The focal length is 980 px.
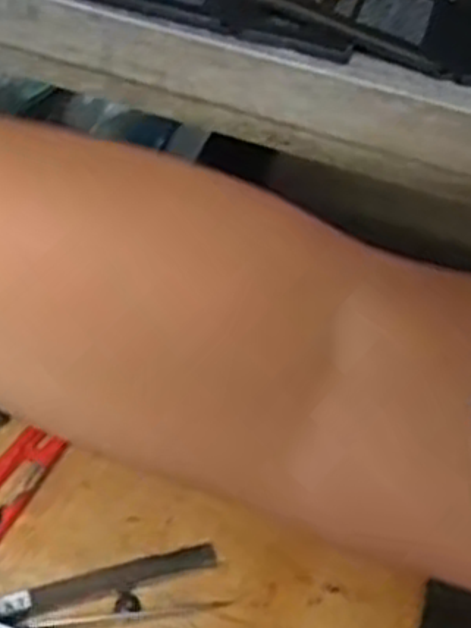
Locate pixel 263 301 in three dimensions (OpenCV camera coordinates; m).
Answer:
(0.008, -0.004, 0.289)

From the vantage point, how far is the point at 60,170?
28.8 centimetres

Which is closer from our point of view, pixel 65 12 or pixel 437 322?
pixel 437 322

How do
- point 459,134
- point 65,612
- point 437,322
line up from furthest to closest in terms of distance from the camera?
point 65,612, point 459,134, point 437,322

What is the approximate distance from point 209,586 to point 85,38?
0.24 meters

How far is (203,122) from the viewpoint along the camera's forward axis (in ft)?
1.10

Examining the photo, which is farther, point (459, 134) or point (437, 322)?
point (459, 134)

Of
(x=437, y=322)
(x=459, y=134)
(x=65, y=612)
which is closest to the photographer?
(x=437, y=322)

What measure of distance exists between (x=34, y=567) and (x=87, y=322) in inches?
7.34

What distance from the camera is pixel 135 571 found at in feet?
1.45

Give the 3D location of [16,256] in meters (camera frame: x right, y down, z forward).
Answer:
(-0.064, -0.017, 0.285)

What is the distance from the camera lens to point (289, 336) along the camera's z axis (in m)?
0.29

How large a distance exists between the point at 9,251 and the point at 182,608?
0.21 metres

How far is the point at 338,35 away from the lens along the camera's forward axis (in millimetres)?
304

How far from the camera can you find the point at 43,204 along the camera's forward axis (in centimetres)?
28.5

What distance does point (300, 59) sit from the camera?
30.4 centimetres

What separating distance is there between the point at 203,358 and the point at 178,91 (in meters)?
0.10

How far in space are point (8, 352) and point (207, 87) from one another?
0.11m

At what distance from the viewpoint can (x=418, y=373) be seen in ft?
0.93

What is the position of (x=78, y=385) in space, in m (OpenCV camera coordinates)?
(-0.047, 0.021, 0.299)

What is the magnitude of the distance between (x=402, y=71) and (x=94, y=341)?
0.13 m

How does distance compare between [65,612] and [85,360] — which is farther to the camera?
[65,612]

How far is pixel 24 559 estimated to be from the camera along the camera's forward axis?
44.1 centimetres
